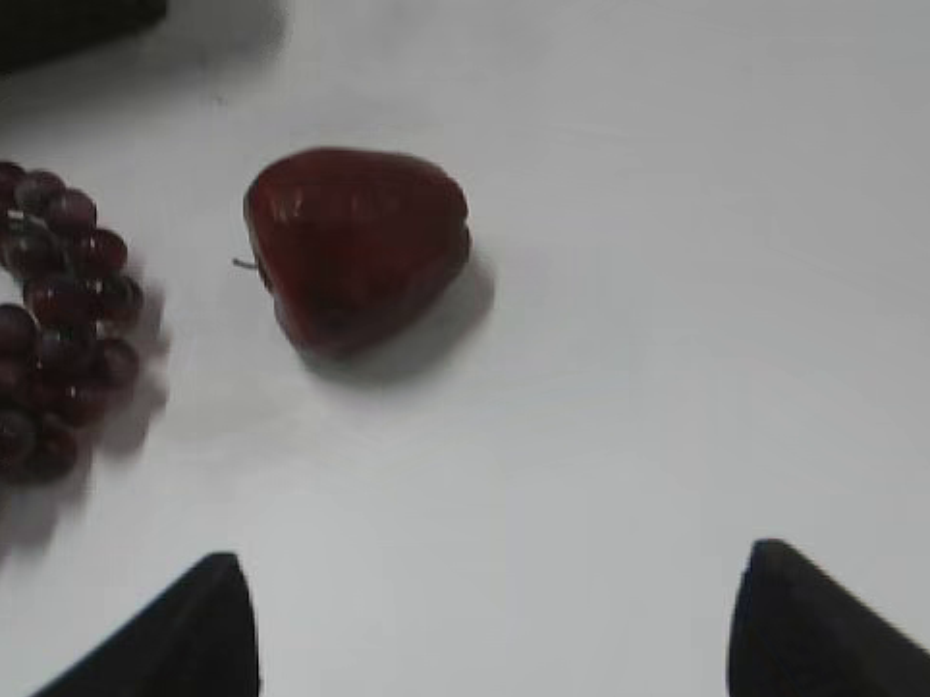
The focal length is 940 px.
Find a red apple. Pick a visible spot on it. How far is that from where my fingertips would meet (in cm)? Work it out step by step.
Where the fingertips would meet: at (500, 627), depth ~ 12.1 cm
Red apple: at (355, 240), depth ~ 32.1 cm
Forward = object depth - fingertip depth = 32.1 - 12.1 = 20.0 cm
Right of the fingertips ~ -5.1 cm
Down from the fingertips ~ -8.9 cm
Distance = sqrt(forward**2 + right**2 + down**2) = sqrt(20.0**2 + (-5.1)**2 + (-8.9)**2) = 22.5 cm
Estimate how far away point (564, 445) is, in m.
0.36
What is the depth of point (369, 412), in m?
0.36
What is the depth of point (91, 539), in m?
0.34
